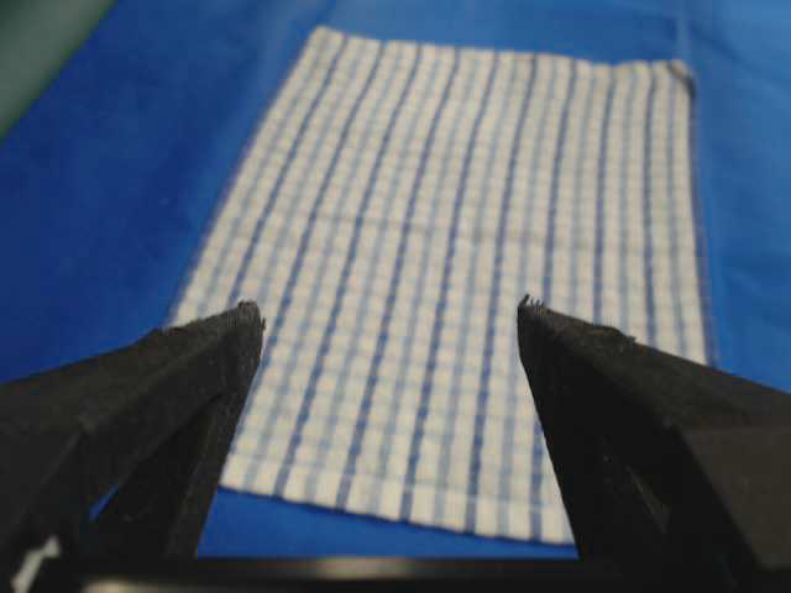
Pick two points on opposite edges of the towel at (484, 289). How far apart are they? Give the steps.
True span ~ 25.9 cm
Edges: (194, 261), (707, 311)
Span in pixels = sqrt((707 - 194)**2 + (311 - 261)**2) = 515 px
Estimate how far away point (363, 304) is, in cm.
38.8
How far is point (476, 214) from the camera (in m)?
0.433
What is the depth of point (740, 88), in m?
0.523
